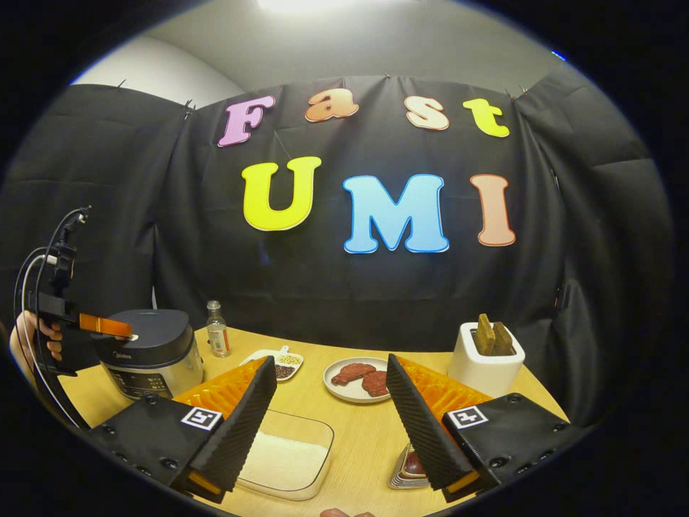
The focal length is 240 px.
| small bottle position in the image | (218,337) |
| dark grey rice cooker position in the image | (154,352) |
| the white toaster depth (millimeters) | 309 |
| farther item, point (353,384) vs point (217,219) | point (217,219) |
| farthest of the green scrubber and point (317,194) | not visible |
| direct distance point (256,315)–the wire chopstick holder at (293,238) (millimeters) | not in the image |
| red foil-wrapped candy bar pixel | not visible |
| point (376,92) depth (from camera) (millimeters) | 768 |
